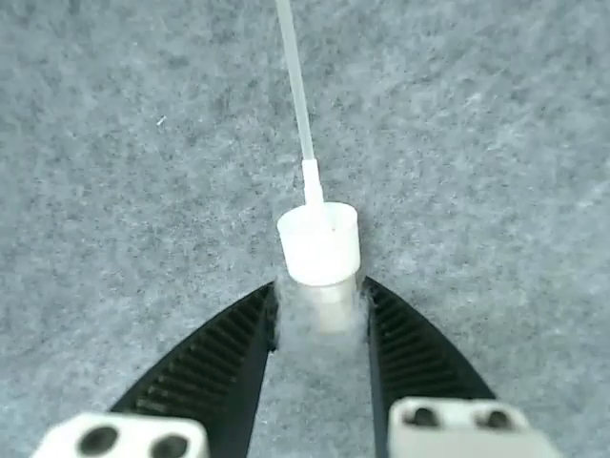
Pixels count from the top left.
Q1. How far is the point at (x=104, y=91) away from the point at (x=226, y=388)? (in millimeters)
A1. about 91 mm

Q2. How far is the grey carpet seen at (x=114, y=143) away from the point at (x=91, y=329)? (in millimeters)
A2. about 74 mm

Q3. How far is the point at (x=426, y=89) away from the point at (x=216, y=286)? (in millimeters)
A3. about 93 mm

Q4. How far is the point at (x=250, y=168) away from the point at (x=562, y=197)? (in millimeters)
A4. about 95 mm

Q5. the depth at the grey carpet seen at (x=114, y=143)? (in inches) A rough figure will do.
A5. about 5 in

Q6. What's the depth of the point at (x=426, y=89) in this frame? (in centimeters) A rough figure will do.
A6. about 12 cm

